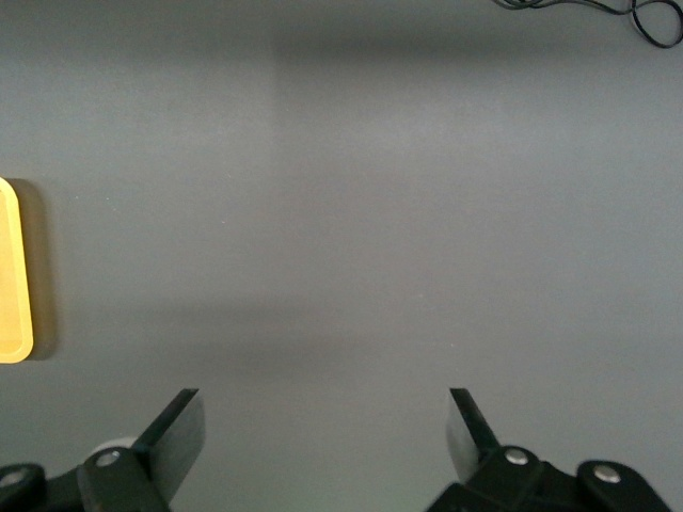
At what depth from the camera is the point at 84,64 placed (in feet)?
1.788

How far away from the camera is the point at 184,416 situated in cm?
13.2

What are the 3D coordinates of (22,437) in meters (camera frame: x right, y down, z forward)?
(-0.495, 0.278, 0.631)

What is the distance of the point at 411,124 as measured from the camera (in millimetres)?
550

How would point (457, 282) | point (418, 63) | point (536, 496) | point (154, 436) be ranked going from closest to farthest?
point (536, 496), point (154, 436), point (418, 63), point (457, 282)

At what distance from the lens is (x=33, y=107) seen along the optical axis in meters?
0.554

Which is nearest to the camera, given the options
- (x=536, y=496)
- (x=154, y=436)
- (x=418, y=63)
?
(x=536, y=496)

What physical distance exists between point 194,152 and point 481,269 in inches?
16.84

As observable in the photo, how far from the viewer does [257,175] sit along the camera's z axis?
0.563 m

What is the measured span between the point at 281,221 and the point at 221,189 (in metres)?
0.093

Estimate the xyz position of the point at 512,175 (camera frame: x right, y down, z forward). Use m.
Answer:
(0.228, -0.111, 0.557)

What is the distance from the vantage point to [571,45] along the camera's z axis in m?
0.530

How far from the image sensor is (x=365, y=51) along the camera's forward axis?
1.760 ft

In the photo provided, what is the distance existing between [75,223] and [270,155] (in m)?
0.295

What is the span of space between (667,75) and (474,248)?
1.087ft

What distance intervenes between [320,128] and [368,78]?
0.090 meters

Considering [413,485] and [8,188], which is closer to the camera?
[8,188]

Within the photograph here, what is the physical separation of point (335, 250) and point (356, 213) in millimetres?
58

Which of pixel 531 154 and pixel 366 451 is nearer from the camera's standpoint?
pixel 531 154

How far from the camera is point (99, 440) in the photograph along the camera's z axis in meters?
0.630

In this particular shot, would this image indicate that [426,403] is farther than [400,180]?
Yes

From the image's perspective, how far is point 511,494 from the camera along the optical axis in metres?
0.090

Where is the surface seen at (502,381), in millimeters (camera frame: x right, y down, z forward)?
(232, 182, 603)
